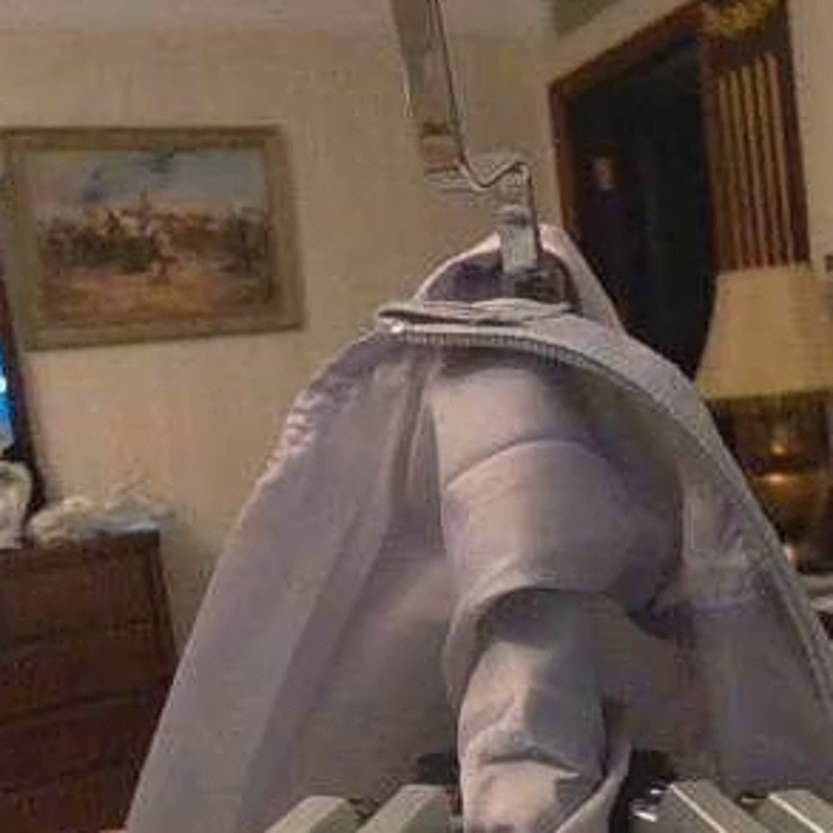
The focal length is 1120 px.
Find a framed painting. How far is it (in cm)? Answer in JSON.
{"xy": [143, 234], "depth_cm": 331.2}
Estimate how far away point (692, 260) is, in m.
3.654
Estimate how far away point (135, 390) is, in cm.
333.4
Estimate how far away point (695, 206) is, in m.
3.607
